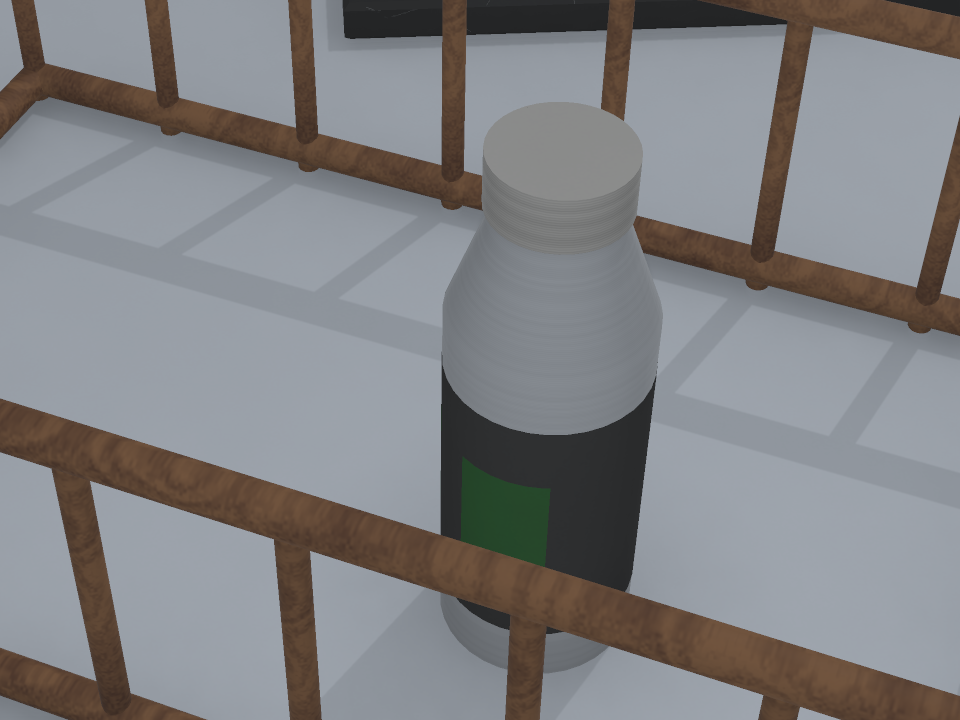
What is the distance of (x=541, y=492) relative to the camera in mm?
379

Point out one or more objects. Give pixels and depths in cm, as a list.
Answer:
- bottle (549, 365): 35.6 cm

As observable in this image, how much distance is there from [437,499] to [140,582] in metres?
0.076

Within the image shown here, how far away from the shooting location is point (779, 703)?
312 mm

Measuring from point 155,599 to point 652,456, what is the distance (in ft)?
0.427

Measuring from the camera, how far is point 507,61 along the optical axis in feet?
1.951

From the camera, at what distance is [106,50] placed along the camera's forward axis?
23.41 inches

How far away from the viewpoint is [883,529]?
456mm

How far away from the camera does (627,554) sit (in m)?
0.410

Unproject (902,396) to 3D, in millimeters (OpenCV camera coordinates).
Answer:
(112, 10, 489)

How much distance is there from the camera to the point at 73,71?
0.568m

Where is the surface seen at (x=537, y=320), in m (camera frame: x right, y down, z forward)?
(0.011, -0.008, 0.352)

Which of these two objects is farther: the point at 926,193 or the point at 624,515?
the point at 926,193

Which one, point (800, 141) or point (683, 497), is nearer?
point (683, 497)

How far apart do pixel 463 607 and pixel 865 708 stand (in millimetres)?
133

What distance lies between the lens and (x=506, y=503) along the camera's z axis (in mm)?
384

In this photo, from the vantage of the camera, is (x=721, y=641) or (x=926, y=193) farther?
(x=926, y=193)

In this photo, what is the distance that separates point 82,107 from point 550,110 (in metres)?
0.260
